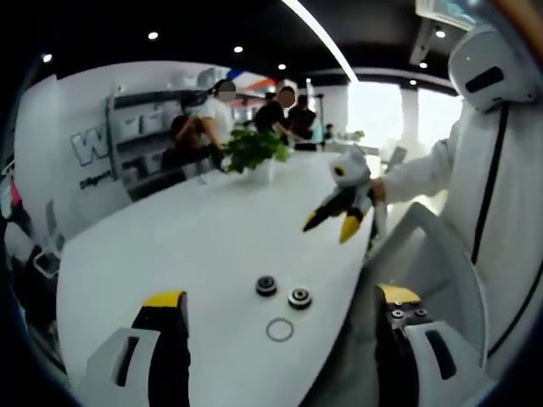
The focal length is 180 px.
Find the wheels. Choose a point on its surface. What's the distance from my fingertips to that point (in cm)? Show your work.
Where the fingertips would meet: at (282, 292), depth ≈ 11.6 cm
Wheels: at (265, 287), depth ≈ 31.7 cm
Forward = object depth - fingertip depth = 31.7 - 11.6 = 20.1 cm
Right of the fingertips ≈ -2.6 cm
Down from the fingertips ≈ 9.1 cm
Distance = sqrt(forward^2 + right^2 + down^2) = sqrt(20.1^2 + (-2.6)^2 + 9.1^2) = 22.2 cm
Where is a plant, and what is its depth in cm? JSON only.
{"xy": [255, 147], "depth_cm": 84.6}
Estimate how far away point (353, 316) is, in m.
0.265
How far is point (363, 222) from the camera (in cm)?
53.4
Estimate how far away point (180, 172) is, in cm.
216.2
